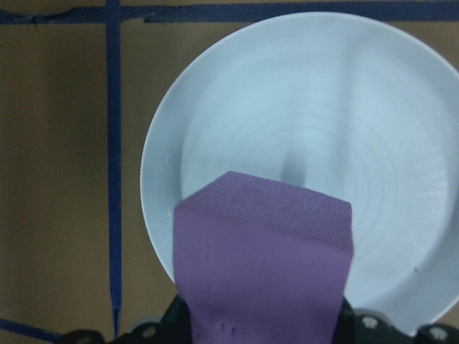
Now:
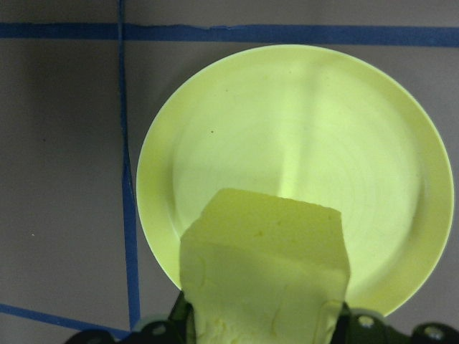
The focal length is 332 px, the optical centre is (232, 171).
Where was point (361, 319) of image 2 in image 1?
on the gripper
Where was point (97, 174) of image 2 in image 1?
out of view
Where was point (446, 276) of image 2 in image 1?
out of view
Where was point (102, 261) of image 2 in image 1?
out of view
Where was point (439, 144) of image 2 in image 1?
out of view
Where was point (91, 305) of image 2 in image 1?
out of view
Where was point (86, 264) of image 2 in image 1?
out of view
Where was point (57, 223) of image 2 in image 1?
out of view
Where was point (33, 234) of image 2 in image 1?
out of view
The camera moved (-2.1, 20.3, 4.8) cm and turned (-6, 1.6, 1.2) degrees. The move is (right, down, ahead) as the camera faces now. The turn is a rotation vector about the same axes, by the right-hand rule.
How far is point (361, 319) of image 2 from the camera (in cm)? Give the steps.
Match in image 1: it moves with the camera, so can't triangulate
Estimated depth ≈ 11.6 cm
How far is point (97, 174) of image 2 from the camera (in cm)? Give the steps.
Match in image 1: out of view, so can't triangulate
Estimated depth ≈ 27.0 cm
